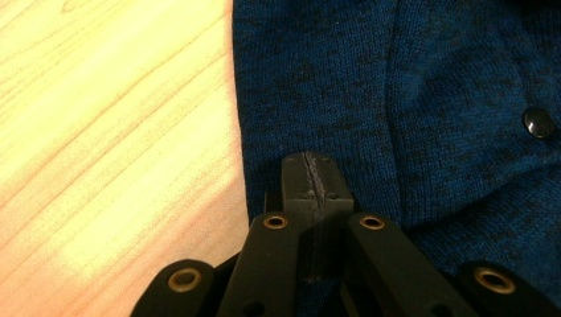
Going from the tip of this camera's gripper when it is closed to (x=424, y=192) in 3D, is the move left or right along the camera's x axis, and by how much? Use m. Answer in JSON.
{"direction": "right", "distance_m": 0.037}

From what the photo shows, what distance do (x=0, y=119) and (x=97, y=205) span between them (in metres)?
0.06

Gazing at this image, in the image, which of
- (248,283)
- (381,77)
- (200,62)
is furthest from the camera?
(200,62)

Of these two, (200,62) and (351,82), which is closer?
(351,82)

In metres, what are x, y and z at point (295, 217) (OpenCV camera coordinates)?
(0.004, 0.015, 0.073)

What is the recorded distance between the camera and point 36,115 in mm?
120

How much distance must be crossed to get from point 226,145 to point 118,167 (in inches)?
1.76

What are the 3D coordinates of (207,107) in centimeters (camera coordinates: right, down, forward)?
(-3.1, -2.2, 12.2)

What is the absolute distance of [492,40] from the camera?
11.2 centimetres

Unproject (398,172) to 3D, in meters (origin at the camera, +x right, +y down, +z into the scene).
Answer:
(0.040, 0.005, 0.096)

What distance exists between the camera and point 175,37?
12.8 centimetres

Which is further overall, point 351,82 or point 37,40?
point 37,40

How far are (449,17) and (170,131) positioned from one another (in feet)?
0.40

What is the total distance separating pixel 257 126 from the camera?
106mm

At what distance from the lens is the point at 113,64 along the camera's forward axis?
0.12 m

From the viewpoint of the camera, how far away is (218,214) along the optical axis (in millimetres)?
114

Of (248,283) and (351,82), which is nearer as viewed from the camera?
(248,283)

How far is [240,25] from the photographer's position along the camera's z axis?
0.418ft

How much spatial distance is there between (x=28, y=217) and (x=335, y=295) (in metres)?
0.12

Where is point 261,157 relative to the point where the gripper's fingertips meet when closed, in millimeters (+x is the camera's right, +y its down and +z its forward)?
(-16, -8, -14)

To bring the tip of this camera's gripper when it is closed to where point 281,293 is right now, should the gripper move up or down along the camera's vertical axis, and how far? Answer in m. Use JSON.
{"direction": "down", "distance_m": 0.016}

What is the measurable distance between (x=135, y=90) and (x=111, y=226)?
5.7 centimetres

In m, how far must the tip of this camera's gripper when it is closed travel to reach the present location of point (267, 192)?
0.02

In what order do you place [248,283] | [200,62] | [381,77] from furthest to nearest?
[200,62] > [381,77] > [248,283]

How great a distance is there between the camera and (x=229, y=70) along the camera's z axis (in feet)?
0.41

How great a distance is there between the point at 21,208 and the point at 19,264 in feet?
0.07

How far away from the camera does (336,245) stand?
0.260 ft
